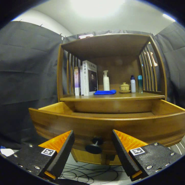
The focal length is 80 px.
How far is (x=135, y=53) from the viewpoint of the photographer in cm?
53.1

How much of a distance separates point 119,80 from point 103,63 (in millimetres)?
214

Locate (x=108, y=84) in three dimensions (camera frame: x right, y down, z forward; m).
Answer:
(0.112, -0.066, 0.586)

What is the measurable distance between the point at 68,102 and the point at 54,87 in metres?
0.68

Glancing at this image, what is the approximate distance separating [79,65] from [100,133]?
2.118 ft

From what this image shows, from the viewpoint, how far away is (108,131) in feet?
0.54

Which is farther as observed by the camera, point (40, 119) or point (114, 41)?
point (114, 41)

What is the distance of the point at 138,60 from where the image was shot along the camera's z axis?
1.933 ft

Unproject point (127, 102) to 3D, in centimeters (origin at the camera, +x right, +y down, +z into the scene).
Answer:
(18.8, 5.8, 42.1)

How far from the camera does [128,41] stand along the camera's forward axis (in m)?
0.38

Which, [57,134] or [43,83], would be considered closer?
[57,134]

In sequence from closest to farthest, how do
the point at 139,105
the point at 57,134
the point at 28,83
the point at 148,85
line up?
the point at 57,134 → the point at 139,105 → the point at 148,85 → the point at 28,83

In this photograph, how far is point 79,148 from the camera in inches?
7.91

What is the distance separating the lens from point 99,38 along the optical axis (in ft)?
1.25

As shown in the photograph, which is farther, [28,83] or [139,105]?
[28,83]

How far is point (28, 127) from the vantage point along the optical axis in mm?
644

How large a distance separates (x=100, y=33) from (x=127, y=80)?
145.0cm

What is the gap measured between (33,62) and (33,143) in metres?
1.13

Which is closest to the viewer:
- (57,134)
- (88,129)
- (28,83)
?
(88,129)

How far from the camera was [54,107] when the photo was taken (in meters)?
0.36

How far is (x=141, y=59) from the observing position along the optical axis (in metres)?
0.53

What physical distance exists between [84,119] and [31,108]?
234 mm

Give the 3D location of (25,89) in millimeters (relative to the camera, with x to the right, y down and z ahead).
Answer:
(-712, -46, 684)
